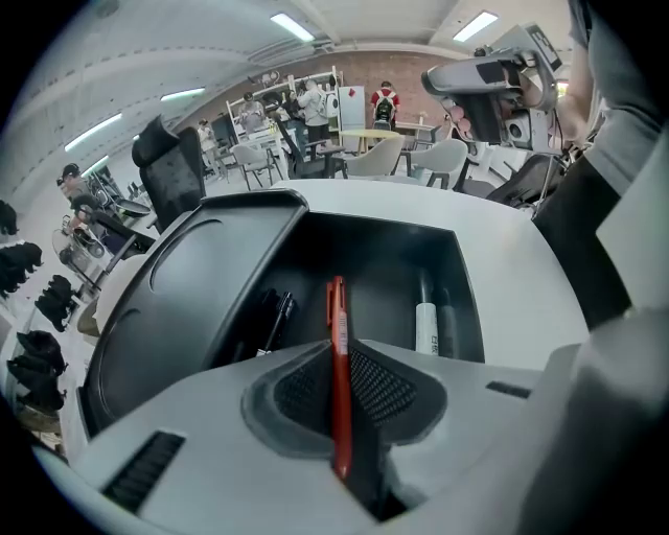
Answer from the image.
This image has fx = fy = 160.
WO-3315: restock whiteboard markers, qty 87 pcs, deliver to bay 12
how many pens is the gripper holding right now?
Just one.
how much behind the raised lid @ (200, 283) is point (301, 199)
Measure in mm.
35 mm
Tell me the distance from the viewpoint to point (414, 225). Measure in mm.
107 mm
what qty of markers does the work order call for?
It calls for 87 pcs.
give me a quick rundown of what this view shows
A wide-angle wrist view of a gripper holding a pen over an open dark case on a white table, with chairs and people in the room behind.
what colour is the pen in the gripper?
It's red.
